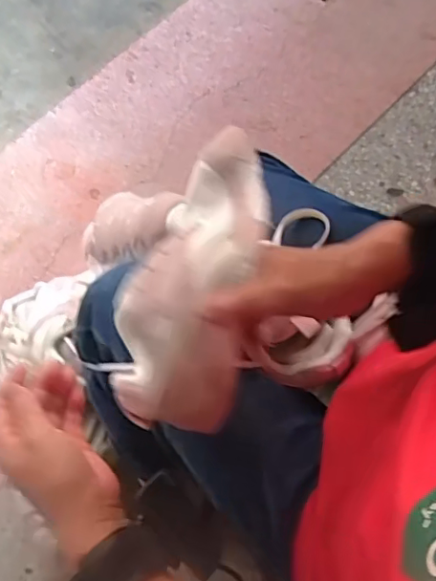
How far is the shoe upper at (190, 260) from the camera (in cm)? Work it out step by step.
Edge pixels: (223, 128), (161, 422)
Physical size ≈ 21.5 cm
Size in pixels = √((223 - 161)² + (422 - 128)²) = 300 px
Focal length ≈ 560 px
Distance = focal length × physical size / size in pixels = 560 × 21.5 / 300 = 40.1 cm
